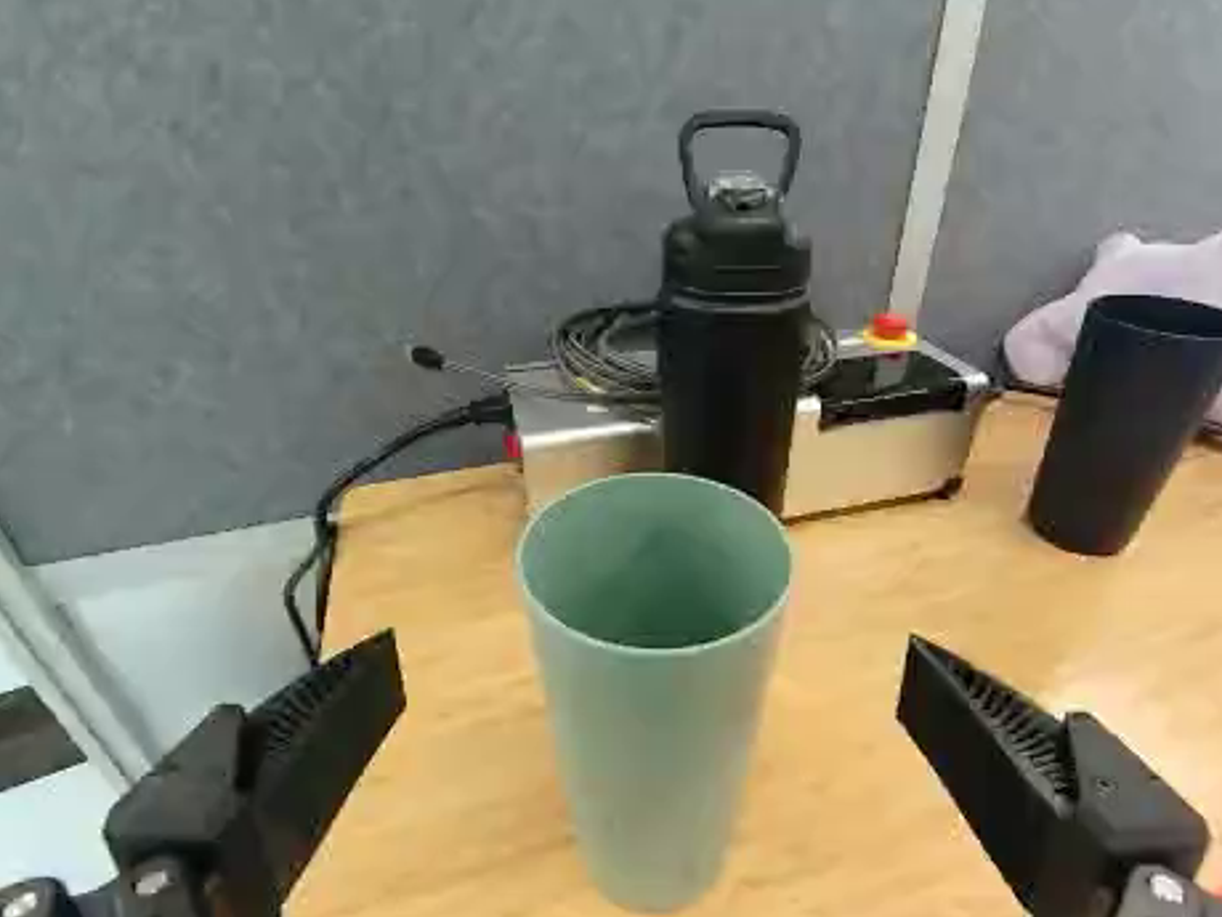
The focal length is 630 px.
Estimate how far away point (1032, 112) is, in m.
0.60
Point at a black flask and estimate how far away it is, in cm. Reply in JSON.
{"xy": [731, 291], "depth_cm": 27.8}
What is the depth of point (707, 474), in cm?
33.5
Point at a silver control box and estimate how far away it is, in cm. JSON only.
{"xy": [885, 426], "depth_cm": 46.3}
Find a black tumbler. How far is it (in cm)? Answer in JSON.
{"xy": [1151, 360], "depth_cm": 37.5}
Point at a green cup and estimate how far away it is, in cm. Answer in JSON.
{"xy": [649, 572], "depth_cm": 26.3}
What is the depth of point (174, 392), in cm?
50.2
